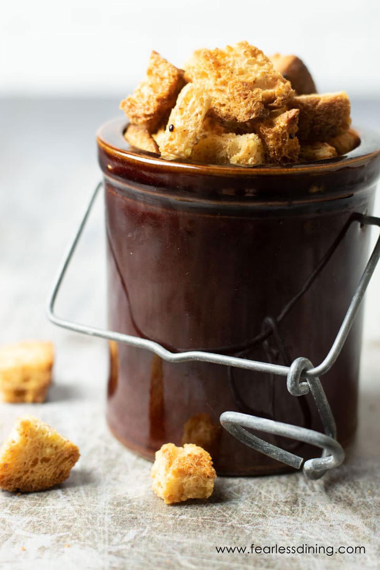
1. Give me the width of the crouton piece at [239, 81], please.
~0.039 m
2. How far off is the pile of croutons from whoever took this picture?
~0.449 m
3. For this image, determine the depth of the crouton piece at [239, 81].
~0.450 m
4. How long is the pile of croutons?
~0.085 m
